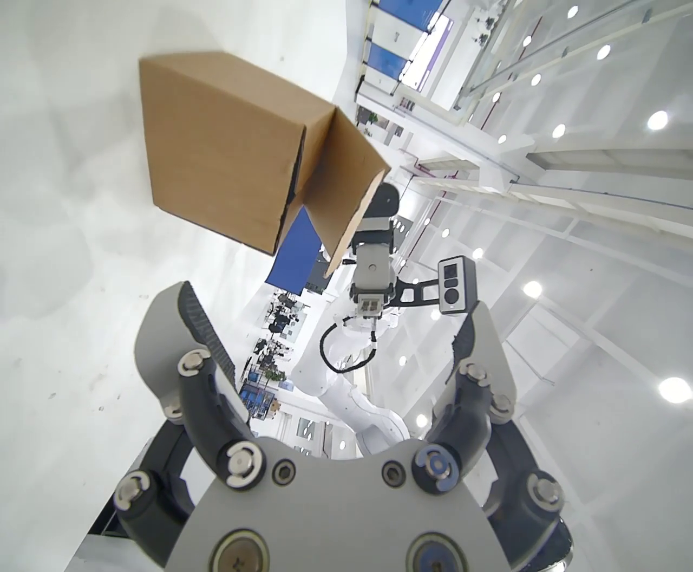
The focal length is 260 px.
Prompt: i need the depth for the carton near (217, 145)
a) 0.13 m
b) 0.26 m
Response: a) 0.13 m

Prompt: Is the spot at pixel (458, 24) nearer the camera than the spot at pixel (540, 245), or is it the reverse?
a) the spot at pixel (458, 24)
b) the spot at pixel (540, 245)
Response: a) the spot at pixel (458, 24)

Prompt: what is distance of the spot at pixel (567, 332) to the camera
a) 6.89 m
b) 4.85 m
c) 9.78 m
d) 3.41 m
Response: a) 6.89 m

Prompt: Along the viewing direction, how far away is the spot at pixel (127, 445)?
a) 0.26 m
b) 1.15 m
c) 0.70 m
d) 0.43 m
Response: a) 0.26 m

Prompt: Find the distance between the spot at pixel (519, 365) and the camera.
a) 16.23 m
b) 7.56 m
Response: b) 7.56 m

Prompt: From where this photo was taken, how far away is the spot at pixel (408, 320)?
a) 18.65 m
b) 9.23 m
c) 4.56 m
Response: b) 9.23 m

